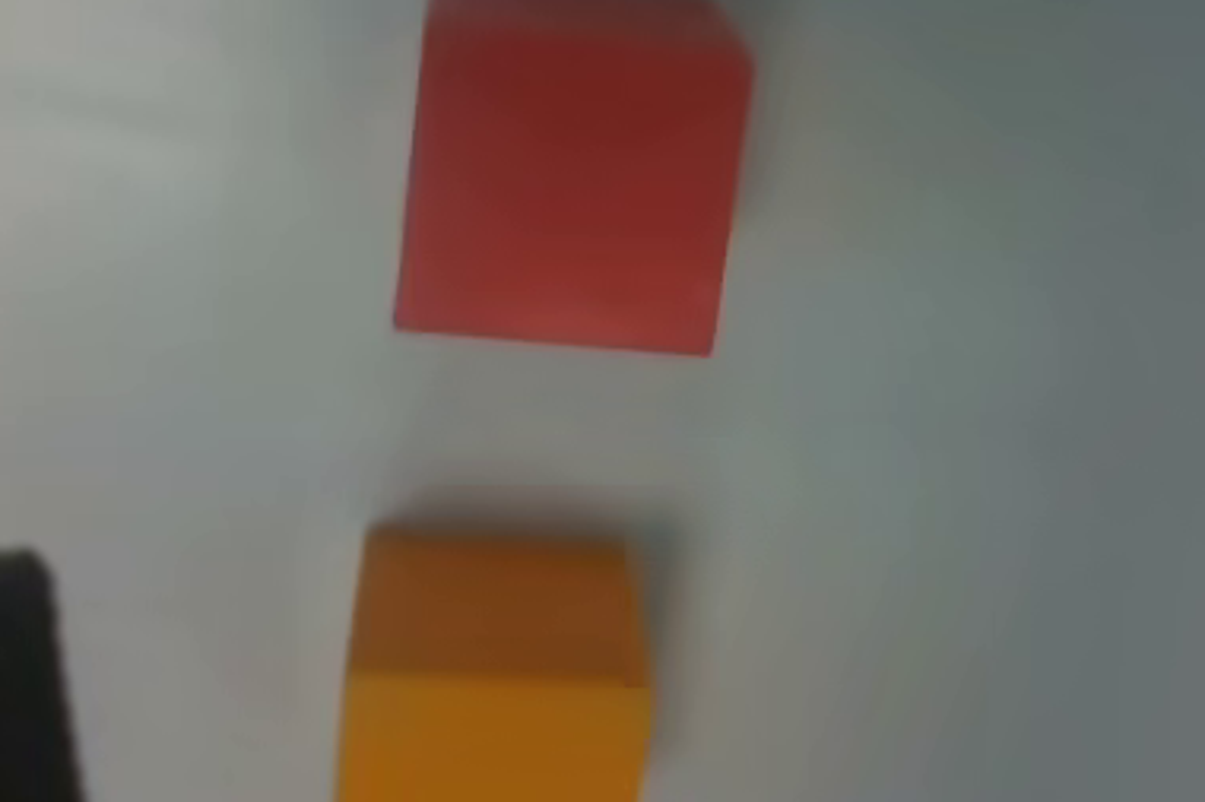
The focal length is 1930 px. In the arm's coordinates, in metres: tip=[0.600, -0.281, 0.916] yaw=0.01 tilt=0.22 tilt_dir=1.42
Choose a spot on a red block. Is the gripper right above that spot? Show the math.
Red block: pixel (572, 156)
Where the gripper would land: (584, 199)
Error right in the image ≈ -0.002 m
Error up in the image ≈ 0.006 m
Image right, in the arm's axes = (cos(yaw), sin(yaw)) = (cos(0.01), sin(0.01)) = (1.000, 0.010)
Image up, in the arm's axes = (-sin(yaw), cos(yaw)) = (-0.010, 1.000)
Move = error right * image right + error up * image up = -0.002 * (1.000, 0.010) + 0.006 * (-0.010, 1.000) = (-0.002, 0.006) m
Target = tip + move = (0.600, -0.281) + (-0.002, 0.006) = (0.598, -0.275) m
Length of the move = sqrt((-0.002)^2 + 0.006^2) = 0.006 m
Lined up (within 0.02 m)? 0.006 < 0.02, so yes
